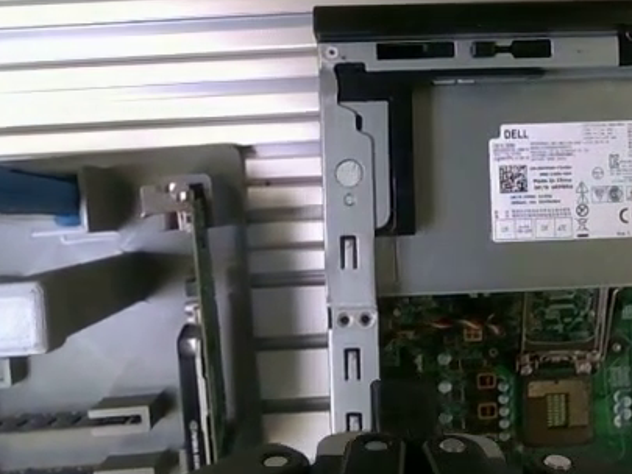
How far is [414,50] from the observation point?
20.8 centimetres

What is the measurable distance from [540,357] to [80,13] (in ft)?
1.137

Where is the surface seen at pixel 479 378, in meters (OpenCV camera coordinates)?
(0.097, 0.083, 0.360)

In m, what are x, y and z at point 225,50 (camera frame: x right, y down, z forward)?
(-0.055, -0.114, 0.375)

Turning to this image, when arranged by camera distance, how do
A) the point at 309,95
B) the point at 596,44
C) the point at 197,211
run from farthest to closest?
1. the point at 309,95
2. the point at 197,211
3. the point at 596,44

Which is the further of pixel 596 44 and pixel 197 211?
pixel 197 211

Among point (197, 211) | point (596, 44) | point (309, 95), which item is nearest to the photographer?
point (596, 44)

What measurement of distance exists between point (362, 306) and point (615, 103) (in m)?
0.118

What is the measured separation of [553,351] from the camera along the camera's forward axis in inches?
14.05

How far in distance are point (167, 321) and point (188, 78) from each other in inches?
5.83

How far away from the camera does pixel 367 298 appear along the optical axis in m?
0.208

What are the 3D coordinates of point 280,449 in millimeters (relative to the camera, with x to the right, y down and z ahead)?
(-6, 38, 112)

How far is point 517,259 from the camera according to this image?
0.722ft

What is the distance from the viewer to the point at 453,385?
0.366m

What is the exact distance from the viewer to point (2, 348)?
0.246 meters

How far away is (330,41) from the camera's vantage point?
209 millimetres

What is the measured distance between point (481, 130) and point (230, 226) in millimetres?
200

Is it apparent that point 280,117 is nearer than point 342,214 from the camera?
No

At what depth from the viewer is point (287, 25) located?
37.2cm

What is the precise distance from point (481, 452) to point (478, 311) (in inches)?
9.99

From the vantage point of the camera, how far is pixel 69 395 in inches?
15.26

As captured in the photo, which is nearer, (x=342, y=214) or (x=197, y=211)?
(x=342, y=214)

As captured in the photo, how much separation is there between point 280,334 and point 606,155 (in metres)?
0.229
